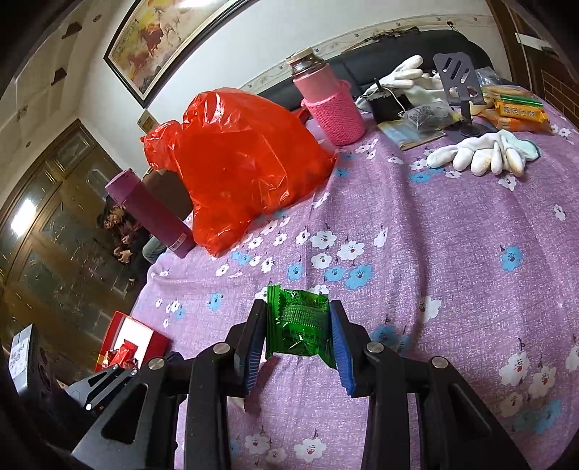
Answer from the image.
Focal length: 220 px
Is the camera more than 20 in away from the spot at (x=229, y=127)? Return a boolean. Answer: false
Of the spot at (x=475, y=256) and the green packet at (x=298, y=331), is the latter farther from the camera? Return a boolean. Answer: false
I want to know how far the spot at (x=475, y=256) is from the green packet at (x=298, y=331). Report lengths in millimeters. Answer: 154 mm
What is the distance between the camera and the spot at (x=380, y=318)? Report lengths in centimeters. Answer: 15.8 cm
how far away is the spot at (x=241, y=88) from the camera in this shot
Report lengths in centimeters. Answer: 138.2 cm
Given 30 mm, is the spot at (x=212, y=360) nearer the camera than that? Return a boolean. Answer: false
